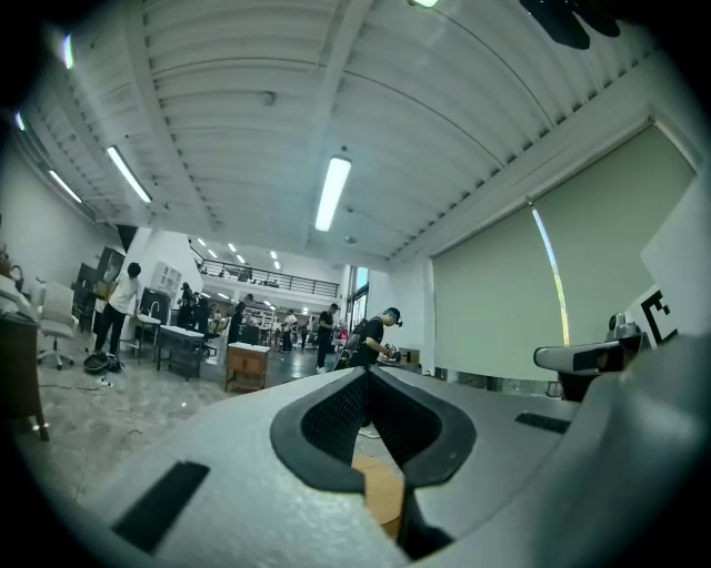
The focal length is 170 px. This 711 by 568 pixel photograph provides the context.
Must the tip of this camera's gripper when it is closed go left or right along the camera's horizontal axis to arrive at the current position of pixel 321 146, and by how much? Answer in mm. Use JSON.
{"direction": "left", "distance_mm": 400}

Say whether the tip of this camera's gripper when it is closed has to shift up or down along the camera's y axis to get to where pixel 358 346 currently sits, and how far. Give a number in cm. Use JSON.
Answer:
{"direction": "down", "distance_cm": 68.4}

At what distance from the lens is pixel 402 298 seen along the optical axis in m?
3.114

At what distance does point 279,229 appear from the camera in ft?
9.401

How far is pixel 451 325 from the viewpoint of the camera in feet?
7.265

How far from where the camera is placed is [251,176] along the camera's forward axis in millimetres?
1720

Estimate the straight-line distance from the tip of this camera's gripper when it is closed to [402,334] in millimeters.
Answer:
3026

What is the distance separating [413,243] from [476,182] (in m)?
1.464

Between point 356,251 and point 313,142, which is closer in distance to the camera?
point 313,142

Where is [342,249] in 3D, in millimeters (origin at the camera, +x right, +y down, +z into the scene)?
(-389, -738, 3447)

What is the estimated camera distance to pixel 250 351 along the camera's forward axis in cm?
219.7

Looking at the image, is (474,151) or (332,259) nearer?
(474,151)

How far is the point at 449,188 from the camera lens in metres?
1.768

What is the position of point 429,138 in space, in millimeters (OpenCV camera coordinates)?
(640, -1386, 1229)

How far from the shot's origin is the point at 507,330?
146.8 cm

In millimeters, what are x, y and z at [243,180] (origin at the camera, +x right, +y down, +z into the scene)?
(-1551, -1379, 1749)

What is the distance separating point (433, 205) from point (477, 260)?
0.945 m

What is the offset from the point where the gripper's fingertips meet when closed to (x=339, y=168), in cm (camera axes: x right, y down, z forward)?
(-20.5, -109.4, 121.2)

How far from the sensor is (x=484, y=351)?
1657 millimetres

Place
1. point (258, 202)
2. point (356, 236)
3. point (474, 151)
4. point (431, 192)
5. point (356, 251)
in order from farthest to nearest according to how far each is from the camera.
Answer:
1. point (356, 251)
2. point (356, 236)
3. point (258, 202)
4. point (431, 192)
5. point (474, 151)

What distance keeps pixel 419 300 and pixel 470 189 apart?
1771 millimetres

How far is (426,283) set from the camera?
2.651 m

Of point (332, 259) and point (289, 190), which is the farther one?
point (332, 259)

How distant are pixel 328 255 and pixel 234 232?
6.397ft

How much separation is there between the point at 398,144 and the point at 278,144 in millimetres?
1225

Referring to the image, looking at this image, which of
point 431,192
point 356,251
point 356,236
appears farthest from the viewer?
point 356,251

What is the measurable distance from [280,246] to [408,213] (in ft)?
7.886
